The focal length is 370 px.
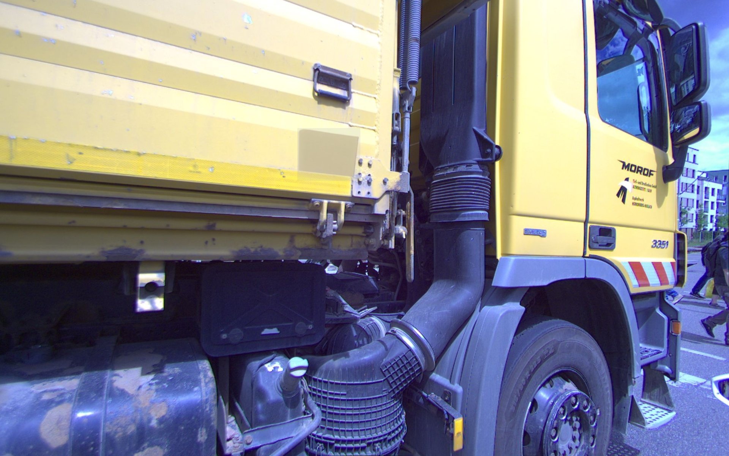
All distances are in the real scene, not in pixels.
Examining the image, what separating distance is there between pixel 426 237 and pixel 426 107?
0.62m

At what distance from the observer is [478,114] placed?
1.67 m

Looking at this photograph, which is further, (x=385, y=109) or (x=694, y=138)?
(x=694, y=138)

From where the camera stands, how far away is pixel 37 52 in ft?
3.34

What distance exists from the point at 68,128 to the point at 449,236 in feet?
4.56

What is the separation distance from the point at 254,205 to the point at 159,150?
396 mm

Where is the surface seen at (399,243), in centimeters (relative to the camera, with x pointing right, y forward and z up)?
(20, 234, -8)

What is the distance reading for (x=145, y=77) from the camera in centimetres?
118

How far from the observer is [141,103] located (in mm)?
1177

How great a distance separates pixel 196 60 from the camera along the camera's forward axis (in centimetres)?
127

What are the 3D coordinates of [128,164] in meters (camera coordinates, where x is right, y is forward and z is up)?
(-0.74, 1.16, 0.20)

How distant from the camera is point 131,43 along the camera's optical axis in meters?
1.16

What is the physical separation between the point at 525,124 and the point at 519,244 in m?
0.50

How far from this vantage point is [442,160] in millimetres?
1731

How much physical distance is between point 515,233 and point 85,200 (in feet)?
4.73

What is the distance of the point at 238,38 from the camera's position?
1.02 meters

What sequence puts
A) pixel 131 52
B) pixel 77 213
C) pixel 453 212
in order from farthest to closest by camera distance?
pixel 453 212, pixel 131 52, pixel 77 213

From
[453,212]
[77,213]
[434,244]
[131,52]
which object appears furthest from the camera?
[434,244]

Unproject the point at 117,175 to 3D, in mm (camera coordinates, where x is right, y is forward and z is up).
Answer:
(-754, 1129, 160)

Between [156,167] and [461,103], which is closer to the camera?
[156,167]

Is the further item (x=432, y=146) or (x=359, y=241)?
(x=359, y=241)

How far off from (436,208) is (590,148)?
90 centimetres

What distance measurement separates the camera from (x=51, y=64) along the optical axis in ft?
3.42
